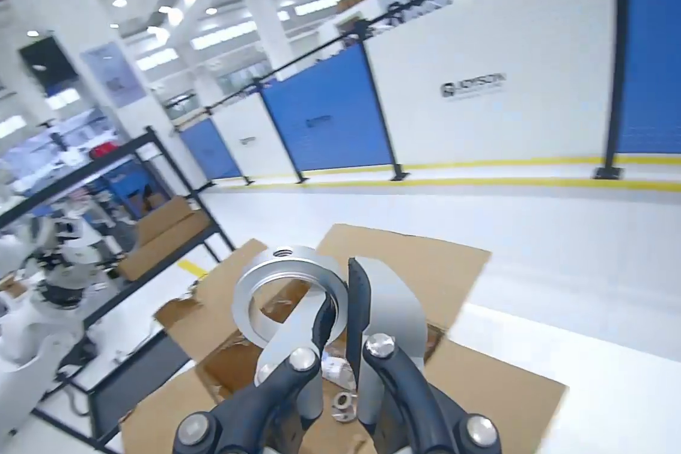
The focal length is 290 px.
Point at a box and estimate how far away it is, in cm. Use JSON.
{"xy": [169, 226], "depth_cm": 89.2}
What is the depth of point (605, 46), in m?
1.304
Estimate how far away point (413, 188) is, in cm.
236.3
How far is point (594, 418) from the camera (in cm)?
34.6
